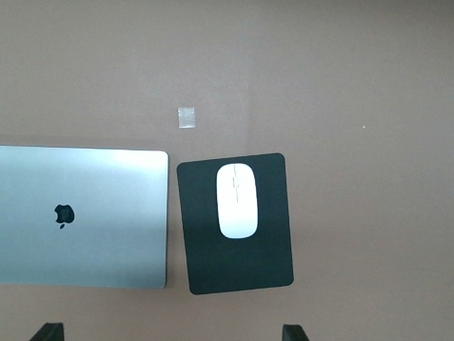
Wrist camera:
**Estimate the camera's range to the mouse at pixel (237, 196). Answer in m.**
Somewhere near 0.559 meters.

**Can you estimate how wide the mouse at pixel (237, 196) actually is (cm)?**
It measures about 5.9 centimeters.

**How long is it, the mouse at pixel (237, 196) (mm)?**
I'd guess 115 millimeters.

